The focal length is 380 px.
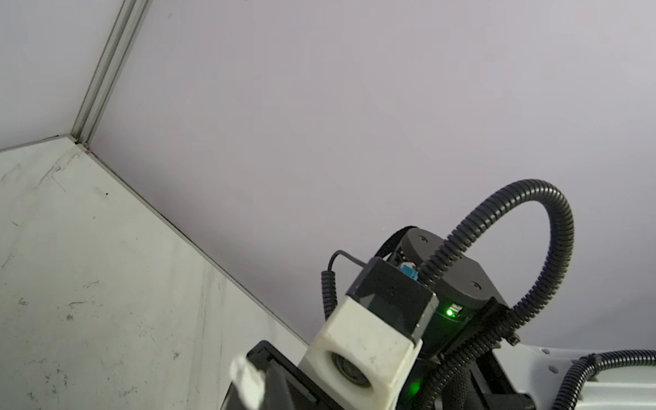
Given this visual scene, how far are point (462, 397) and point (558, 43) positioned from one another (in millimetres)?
491

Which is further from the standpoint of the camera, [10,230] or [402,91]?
[402,91]

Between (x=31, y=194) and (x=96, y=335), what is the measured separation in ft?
0.78

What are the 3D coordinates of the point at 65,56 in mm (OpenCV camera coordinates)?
(-432, -228, 542)

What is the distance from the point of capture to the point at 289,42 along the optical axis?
0.60 metres

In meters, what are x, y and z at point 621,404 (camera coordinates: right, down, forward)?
(0.181, 0.116, 0.285)

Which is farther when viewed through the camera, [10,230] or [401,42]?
[401,42]

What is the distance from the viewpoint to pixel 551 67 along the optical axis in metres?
0.58

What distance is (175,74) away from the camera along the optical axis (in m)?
0.64

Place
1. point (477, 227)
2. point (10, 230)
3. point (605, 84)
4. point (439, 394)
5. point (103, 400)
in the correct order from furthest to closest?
point (605, 84) > point (10, 230) > point (103, 400) > point (439, 394) > point (477, 227)

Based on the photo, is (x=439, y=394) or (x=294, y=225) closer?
(x=439, y=394)

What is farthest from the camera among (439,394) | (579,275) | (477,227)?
(579,275)

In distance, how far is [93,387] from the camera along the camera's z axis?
0.40 metres

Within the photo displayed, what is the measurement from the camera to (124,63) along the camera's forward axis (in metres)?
0.64

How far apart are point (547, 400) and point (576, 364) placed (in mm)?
33

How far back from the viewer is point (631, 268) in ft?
2.15

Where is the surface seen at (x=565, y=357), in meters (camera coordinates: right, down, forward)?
(0.163, 0.100, 0.311)

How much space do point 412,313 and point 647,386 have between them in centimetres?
22.7

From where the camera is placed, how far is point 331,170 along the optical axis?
66.2 cm

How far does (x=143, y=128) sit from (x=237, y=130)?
0.20 metres

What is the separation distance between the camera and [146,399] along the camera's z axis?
1.422 ft

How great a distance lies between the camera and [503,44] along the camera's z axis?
57.2 cm

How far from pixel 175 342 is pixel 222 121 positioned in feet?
1.16
